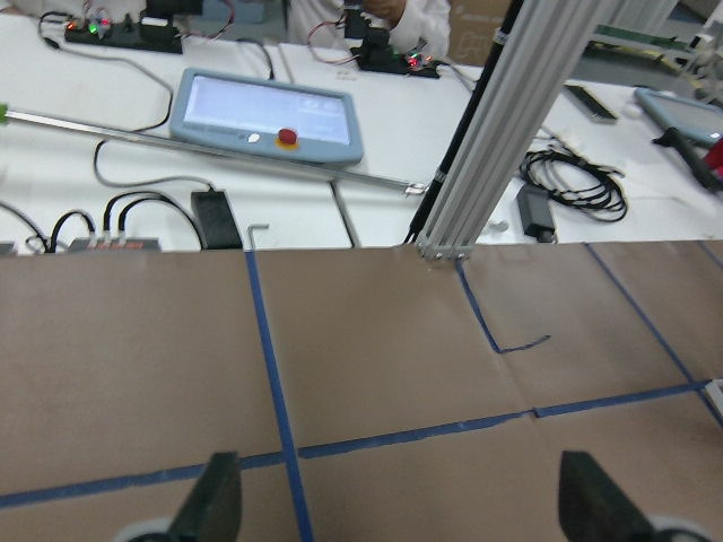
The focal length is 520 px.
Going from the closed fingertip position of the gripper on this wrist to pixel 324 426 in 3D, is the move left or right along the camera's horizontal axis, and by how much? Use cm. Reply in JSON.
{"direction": "left", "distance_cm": 4.7}

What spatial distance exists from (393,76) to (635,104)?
27.68 inches

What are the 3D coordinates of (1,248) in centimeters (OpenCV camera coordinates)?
(-38.1, -2.6, 54.9)

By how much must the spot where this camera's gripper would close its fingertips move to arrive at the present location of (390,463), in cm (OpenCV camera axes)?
(1.0, 10.8, 29.4)

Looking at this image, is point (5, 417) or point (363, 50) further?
point (363, 50)

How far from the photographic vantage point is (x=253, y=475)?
41.7 cm

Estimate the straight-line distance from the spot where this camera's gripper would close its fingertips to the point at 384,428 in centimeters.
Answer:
32.6

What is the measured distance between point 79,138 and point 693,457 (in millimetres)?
859

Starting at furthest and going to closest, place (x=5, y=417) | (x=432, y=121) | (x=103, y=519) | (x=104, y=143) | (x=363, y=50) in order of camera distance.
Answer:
(x=363, y=50), (x=432, y=121), (x=104, y=143), (x=5, y=417), (x=103, y=519)

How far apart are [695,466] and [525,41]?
0.46 m

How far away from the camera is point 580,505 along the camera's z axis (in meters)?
0.13

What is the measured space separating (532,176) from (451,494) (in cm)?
69.7

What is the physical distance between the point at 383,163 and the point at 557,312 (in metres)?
0.41

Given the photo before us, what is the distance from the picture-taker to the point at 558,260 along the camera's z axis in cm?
71.2

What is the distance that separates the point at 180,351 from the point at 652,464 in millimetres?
475

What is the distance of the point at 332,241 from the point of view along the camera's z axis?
732mm

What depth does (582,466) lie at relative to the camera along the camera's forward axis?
0.436 ft

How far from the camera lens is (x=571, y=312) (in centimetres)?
64.9

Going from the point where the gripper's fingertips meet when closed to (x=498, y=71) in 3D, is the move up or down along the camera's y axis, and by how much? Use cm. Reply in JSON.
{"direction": "up", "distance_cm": 24.0}

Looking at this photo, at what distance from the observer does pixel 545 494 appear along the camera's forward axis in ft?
1.55

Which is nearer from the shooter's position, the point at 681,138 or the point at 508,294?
the point at 508,294

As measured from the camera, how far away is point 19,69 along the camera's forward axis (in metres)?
0.81

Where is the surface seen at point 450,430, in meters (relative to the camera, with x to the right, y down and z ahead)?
(0.081, 0.148, 0.492)

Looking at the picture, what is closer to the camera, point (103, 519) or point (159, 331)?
point (103, 519)

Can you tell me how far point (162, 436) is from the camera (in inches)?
16.49

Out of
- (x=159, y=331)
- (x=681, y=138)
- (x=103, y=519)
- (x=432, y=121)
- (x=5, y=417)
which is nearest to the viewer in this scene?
(x=103, y=519)

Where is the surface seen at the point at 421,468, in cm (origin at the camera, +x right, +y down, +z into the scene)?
(5.0, 17.1, 45.9)
